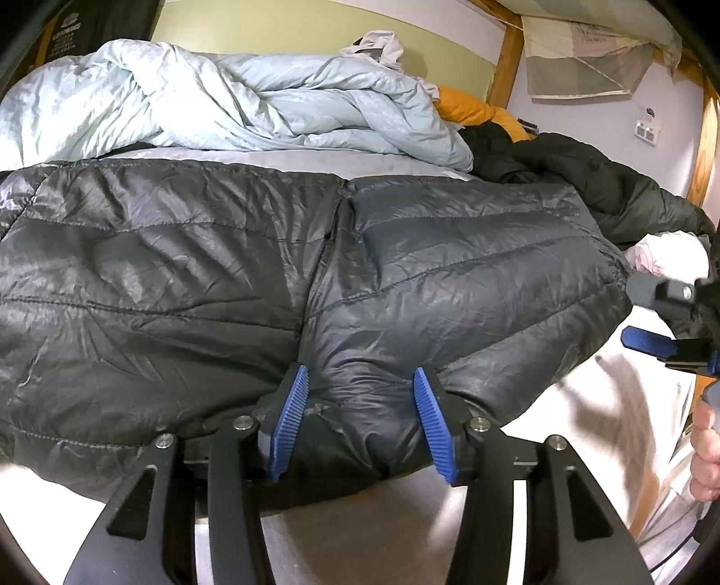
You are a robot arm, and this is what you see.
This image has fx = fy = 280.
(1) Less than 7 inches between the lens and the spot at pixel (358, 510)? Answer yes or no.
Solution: yes
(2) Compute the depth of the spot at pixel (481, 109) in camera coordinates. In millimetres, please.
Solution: 797
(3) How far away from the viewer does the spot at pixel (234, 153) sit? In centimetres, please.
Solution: 44.5
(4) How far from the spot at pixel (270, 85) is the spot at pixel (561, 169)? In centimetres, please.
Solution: 66.6
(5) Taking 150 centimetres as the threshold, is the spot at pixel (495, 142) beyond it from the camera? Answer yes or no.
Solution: no
